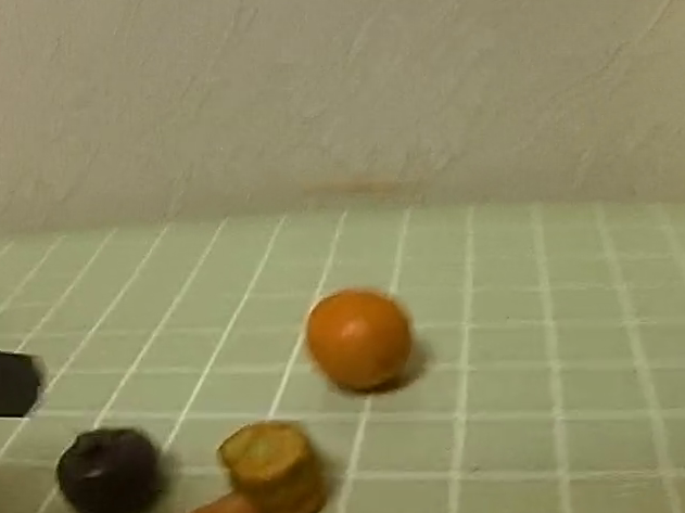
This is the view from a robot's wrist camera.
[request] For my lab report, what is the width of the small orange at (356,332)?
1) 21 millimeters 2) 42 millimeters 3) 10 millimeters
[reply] 2
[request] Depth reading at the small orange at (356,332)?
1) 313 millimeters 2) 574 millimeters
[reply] 1
